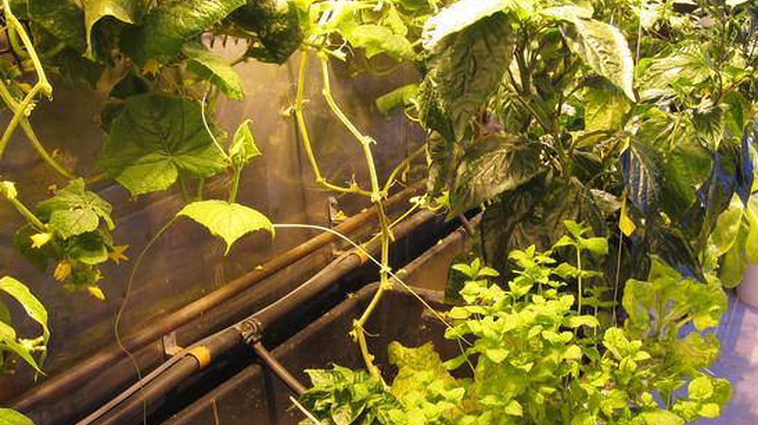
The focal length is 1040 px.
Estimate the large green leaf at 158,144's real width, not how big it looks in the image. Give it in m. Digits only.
0.15

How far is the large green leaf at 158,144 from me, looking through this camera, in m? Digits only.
1.43

